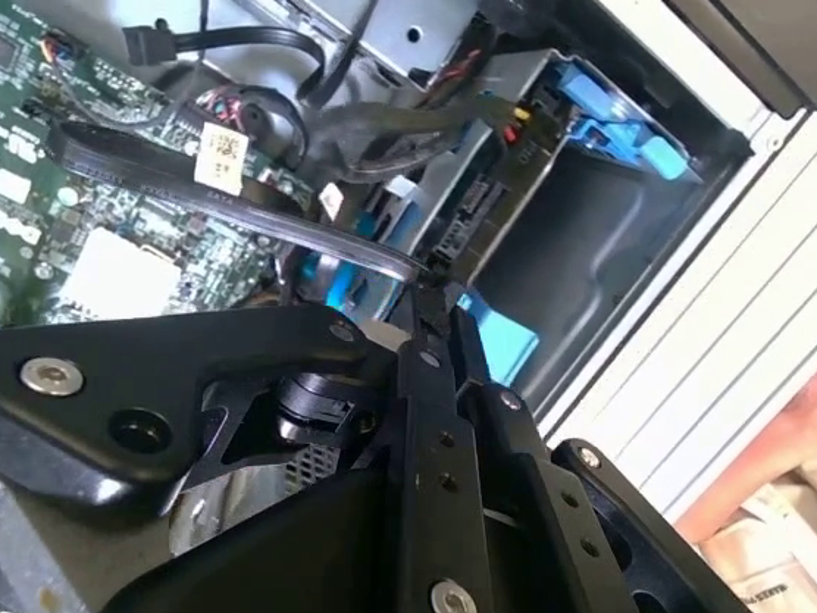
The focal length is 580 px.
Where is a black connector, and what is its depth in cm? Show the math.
Position in the image: (153, 44)
Edge pixels: (127, 46), (175, 46)
Span in pixels = 175 − 127 = 48 px
Actual span ≈ 1.8 cm
Depth = focal length × actual span / span in pixels = 580 × 1.8 / 48 = 21.8 cm
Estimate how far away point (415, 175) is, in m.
0.224
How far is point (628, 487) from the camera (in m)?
0.110
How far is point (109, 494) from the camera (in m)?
0.064
